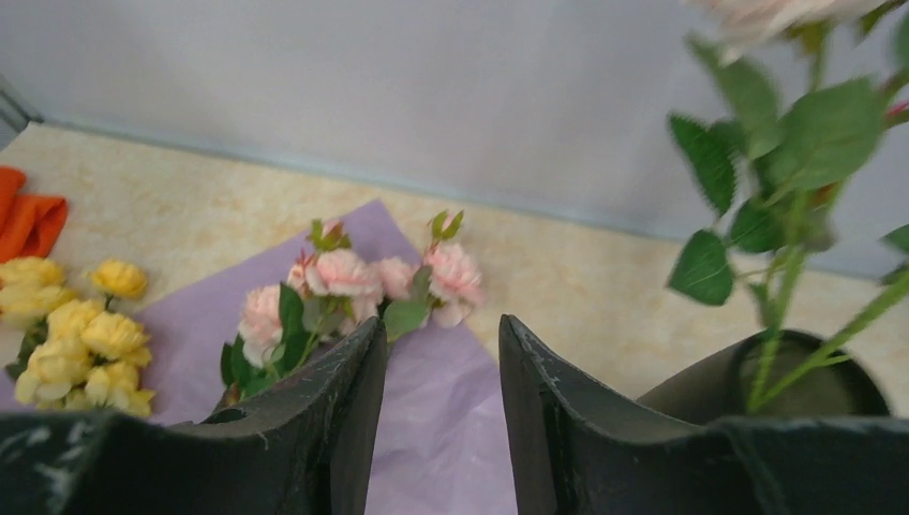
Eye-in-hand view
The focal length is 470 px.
**Question:** From the viewpoint of someone facing the lens, which side is the vase at (702, 396) on when compared to the green stem at (881, 300), left or right? Answer in JSON.
**Answer:** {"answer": "right"}

**Question:** Scanning the photo from top to bottom, which of the green stem at (881, 300) or the vase at (702, 396) would you reach last? Answer in JSON.
**Answer:** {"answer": "the vase"}

**Question:** If I slice the image with a vertical cut through the gripper, which piece, left or right, would contain the green stem at (881, 300)? Answer in JSON.
**Answer:** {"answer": "right"}

